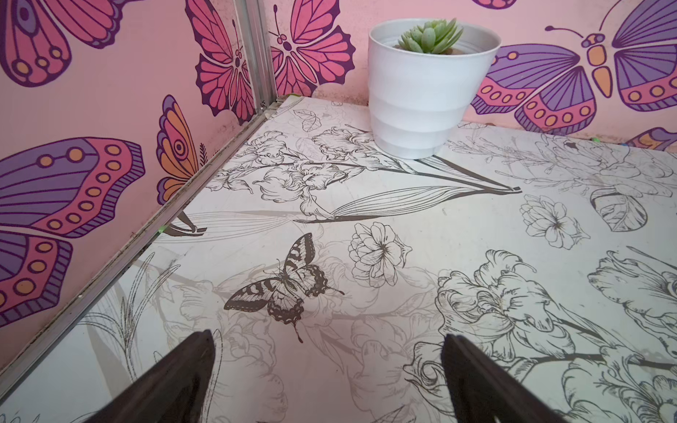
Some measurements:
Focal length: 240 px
With the spot at pixel <217, 382> set to zero depth, the spot at pixel <220, 43> sits at 0.194 m.
Of the two, the spot at pixel <98, 273> and the spot at pixel <619, 45>, the farther is the spot at pixel <619, 45>.
Measured from the camera, the spot at pixel <389, 370> is 0.164 m away.
In this image, the depth of the spot at pixel <173, 400> is roughly 0.074 m.
